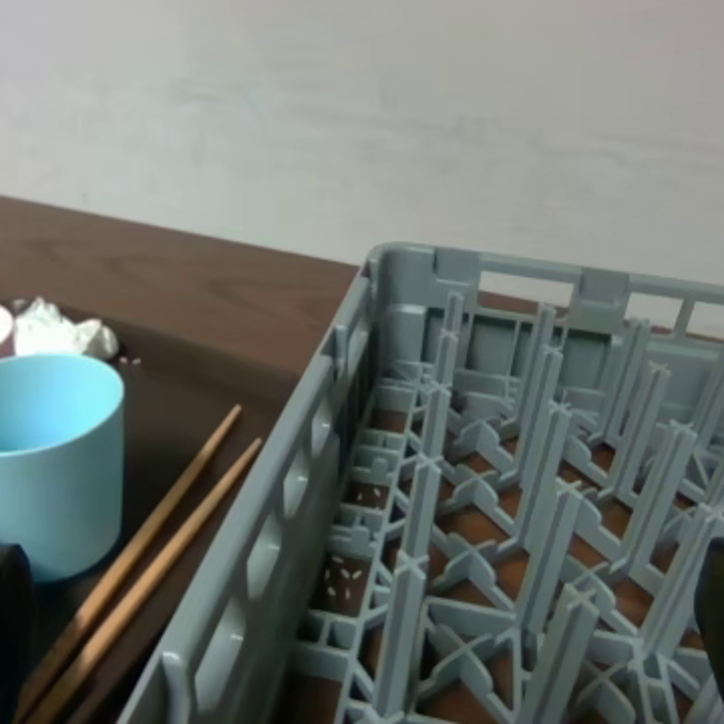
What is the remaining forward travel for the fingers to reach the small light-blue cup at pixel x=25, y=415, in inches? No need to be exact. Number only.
8
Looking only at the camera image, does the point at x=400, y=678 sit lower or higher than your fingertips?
lower
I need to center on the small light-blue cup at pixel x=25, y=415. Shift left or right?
left
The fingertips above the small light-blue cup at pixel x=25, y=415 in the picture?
no
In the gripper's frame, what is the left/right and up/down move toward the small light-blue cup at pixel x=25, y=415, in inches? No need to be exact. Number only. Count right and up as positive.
[-6, -3]
